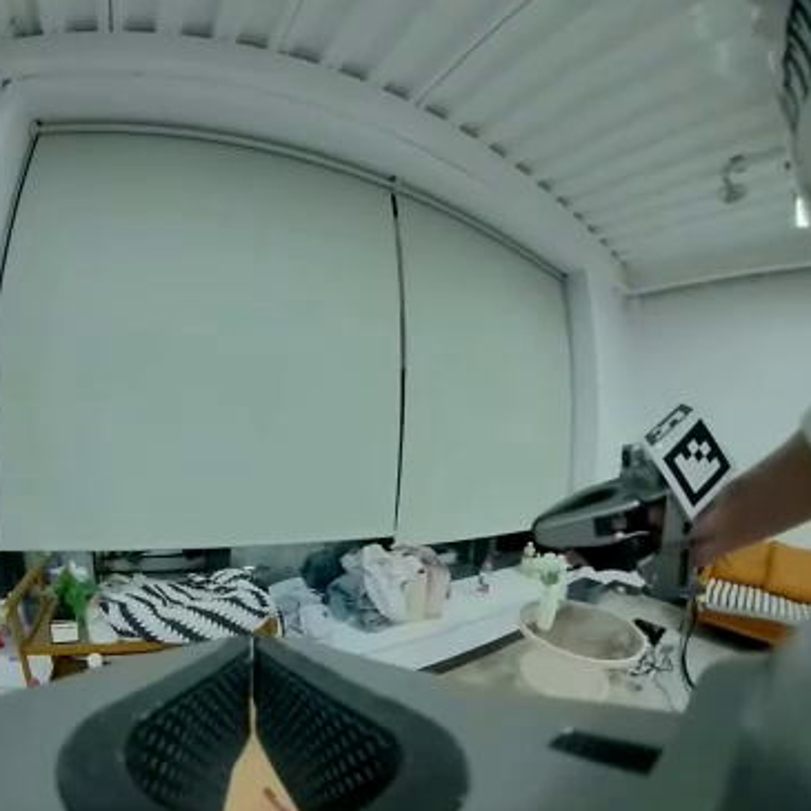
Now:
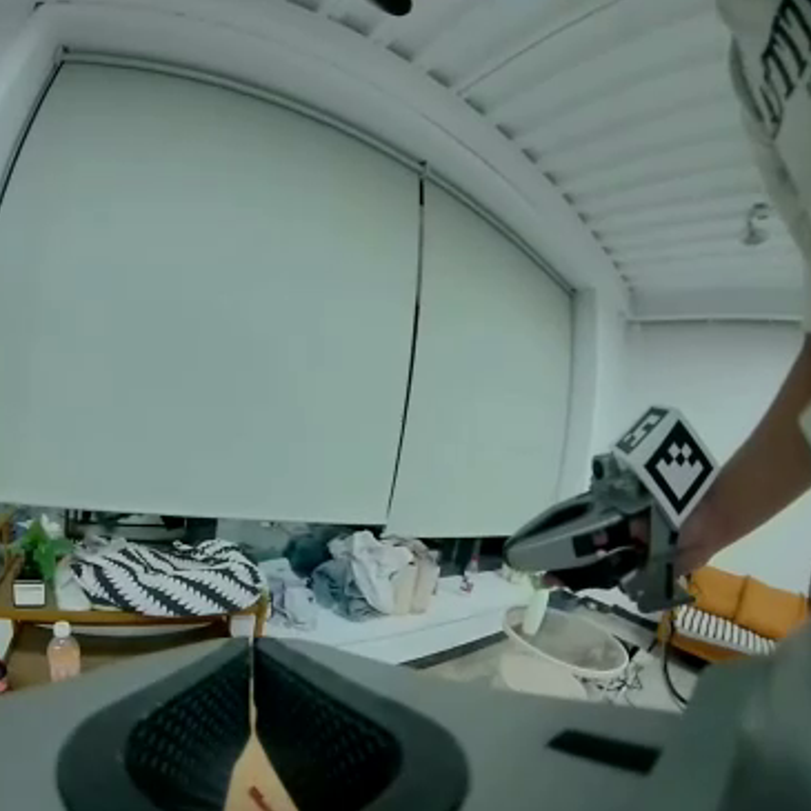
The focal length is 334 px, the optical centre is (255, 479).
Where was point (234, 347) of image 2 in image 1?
[229, 387]
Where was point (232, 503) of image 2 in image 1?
[246, 531]
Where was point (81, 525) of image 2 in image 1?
[109, 562]
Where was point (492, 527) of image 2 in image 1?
[503, 525]
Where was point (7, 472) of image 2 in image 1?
[37, 521]
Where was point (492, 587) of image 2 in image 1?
[509, 585]
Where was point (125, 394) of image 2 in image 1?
[134, 442]
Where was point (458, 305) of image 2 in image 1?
[445, 312]
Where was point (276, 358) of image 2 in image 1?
[270, 392]
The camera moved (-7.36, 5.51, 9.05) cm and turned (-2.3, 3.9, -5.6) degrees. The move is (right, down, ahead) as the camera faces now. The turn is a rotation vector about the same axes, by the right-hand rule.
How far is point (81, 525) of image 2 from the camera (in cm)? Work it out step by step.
Match in image 1: (109, 562)
Lens distortion: too large to triangulate
Depth ~ 125.7 cm
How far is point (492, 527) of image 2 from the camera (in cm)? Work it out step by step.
Match in image 1: (503, 525)
Lens distortion: too large to triangulate
Depth ~ 187.3 cm
